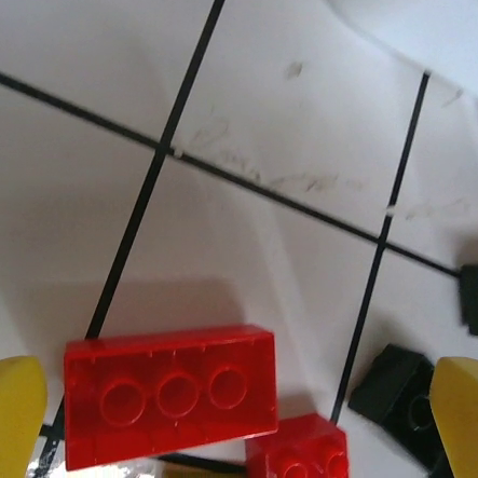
Query: Answer right or left: which side of the gripper is the long red brick seen at column 168, row 394 on in the image?
Result: Left
Query: Are the parallel jaws to the left of the smaller red brick seen at column 296, row 451? Answer yes or no.
Result: Yes
